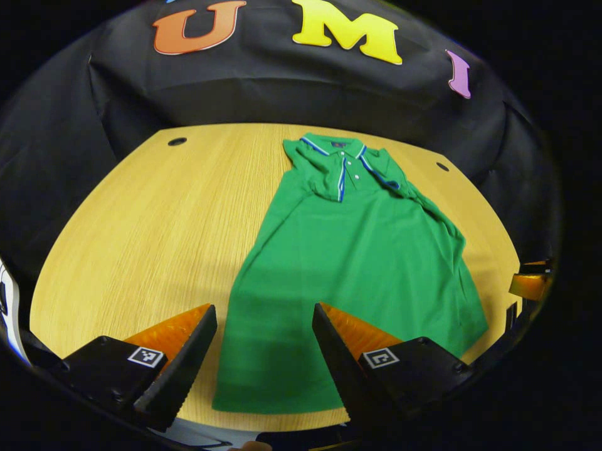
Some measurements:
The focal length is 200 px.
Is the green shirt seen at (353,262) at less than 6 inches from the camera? no
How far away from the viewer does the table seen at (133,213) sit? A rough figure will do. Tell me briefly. The depth is 9 inches.
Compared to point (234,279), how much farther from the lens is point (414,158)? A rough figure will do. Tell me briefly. Point (414,158) sits 13 inches further back.
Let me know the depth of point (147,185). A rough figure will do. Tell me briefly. 11 inches, roughly.
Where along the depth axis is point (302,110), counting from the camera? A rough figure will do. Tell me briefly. Depth: 21 inches.
